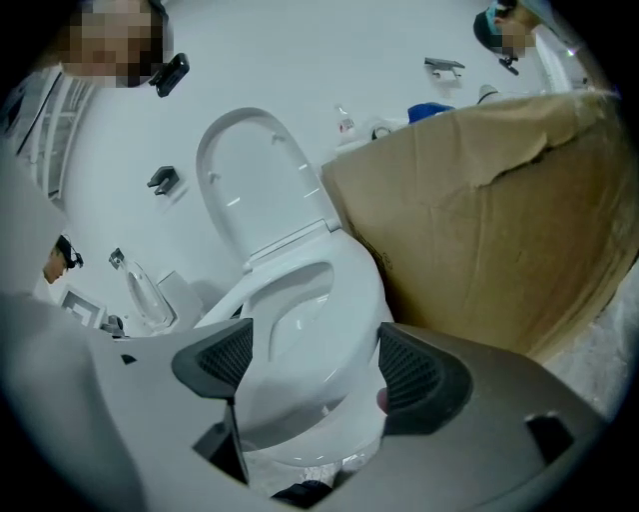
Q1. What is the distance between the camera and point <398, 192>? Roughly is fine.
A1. 14cm

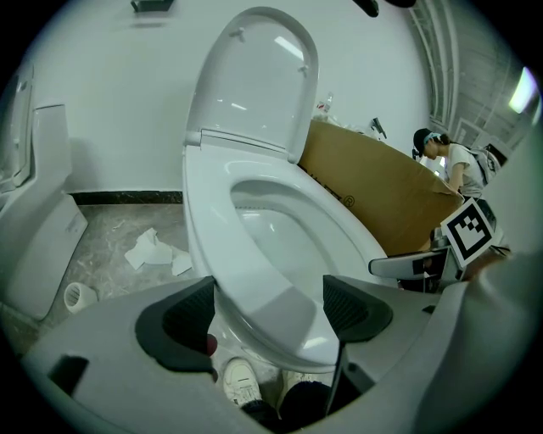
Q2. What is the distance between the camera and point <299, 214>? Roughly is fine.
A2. 39cm

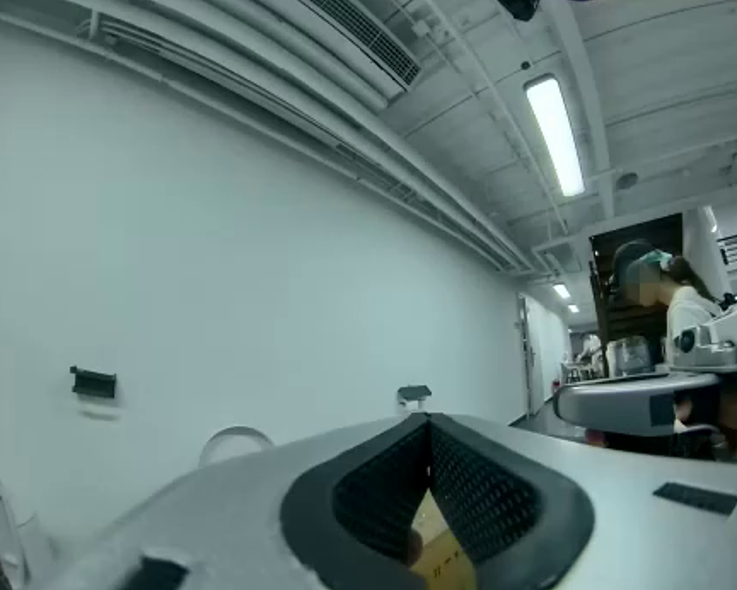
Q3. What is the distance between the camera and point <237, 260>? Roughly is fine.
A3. 126cm

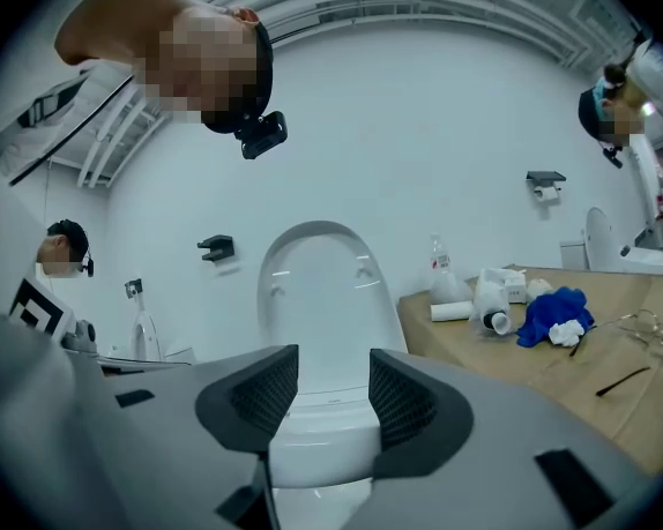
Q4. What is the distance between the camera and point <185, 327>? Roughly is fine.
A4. 90cm

